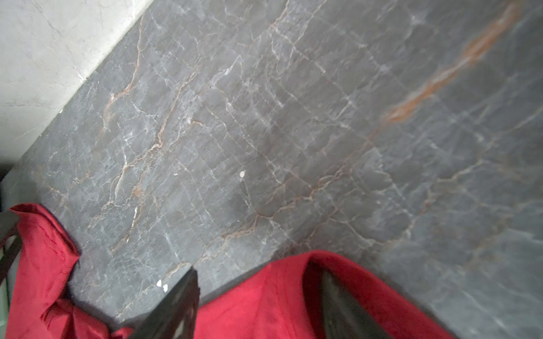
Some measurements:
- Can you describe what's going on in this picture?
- A gripper with two dark fingers is over some red cloth lying on a dark grey, marble-like surface with white and rusty-brown veins. The cloth is bunched up along the bottom and at the lower left. A pale surface shows in the upper left corner.
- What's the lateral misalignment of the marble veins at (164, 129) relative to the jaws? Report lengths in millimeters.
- left by 73 mm
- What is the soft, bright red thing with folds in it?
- A piece of red cloth
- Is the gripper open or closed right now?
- The gripper looks open, with a clear gap between its two dark fingers.
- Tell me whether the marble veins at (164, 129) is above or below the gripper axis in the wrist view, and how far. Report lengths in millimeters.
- up by 47 mm
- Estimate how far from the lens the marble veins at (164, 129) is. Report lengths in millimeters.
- about 149 mm
